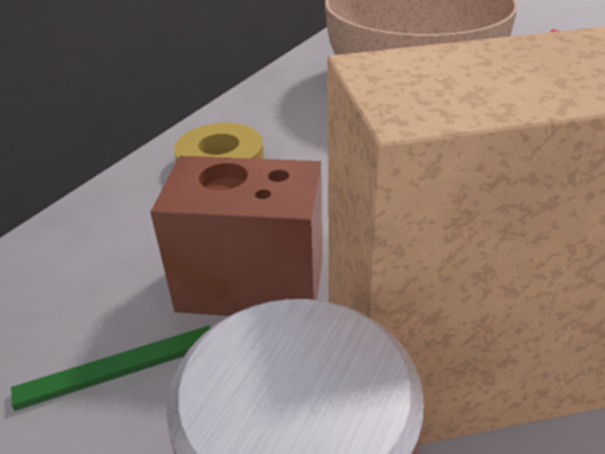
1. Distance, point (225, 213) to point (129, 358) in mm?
94
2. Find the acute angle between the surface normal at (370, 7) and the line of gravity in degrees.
79
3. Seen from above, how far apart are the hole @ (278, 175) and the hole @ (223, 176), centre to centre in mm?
30
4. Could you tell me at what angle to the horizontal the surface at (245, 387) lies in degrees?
0
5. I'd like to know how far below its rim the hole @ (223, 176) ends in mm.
10
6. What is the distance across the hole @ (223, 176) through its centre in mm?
27
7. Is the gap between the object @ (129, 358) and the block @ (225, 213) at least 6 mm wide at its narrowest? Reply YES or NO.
YES
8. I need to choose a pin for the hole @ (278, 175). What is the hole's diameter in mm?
12
